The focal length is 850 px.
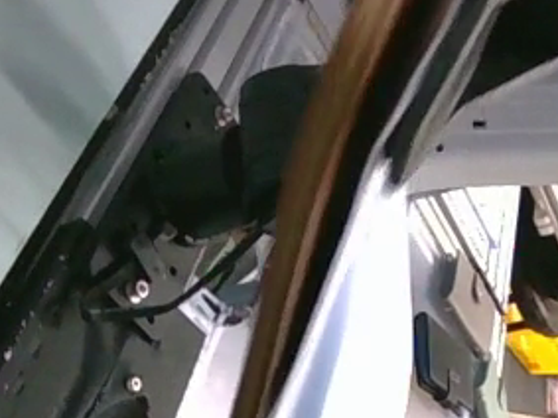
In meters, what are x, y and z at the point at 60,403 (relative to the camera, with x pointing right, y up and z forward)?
(-0.115, -0.103, 0.452)

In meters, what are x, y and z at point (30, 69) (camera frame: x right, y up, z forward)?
(-0.138, 0.076, 0.503)

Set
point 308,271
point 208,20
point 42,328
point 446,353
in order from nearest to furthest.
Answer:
point 308,271 → point 42,328 → point 208,20 → point 446,353

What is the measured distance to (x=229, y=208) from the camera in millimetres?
522

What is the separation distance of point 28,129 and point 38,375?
137 mm

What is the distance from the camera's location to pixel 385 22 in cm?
13.3

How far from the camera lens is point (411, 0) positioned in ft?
0.436

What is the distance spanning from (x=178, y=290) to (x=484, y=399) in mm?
498

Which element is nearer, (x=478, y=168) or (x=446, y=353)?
(x=478, y=168)

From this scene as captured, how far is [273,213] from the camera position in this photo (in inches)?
19.59

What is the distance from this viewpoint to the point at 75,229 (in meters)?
0.493

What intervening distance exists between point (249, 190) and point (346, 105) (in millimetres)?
358

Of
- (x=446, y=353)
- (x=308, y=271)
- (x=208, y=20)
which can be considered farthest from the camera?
(x=446, y=353)

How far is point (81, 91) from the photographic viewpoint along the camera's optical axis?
53.3 cm

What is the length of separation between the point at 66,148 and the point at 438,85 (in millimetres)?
404

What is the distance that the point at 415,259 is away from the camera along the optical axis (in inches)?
34.21

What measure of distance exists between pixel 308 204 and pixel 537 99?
1.188ft

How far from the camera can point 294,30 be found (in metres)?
0.770

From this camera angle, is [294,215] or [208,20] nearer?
[294,215]

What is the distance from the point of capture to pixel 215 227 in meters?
0.538

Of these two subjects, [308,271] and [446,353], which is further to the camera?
[446,353]

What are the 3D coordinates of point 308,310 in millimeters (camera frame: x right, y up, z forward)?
(5, -15, 126)
